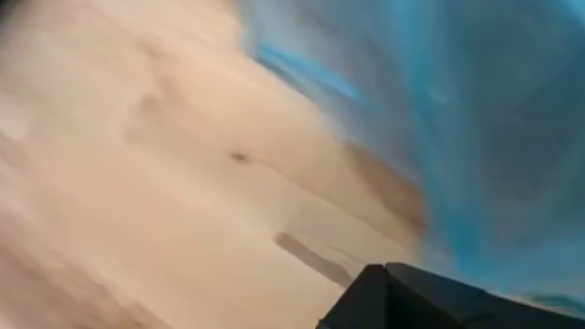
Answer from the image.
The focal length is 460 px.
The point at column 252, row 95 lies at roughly 360 mm from the camera.
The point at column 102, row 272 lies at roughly 353 mm from the camera.
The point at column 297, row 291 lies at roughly 310 mm from the camera.
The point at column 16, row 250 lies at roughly 379 mm from the camera.
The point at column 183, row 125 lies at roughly 369 mm from the camera.
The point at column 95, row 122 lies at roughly 391 mm from the camera.
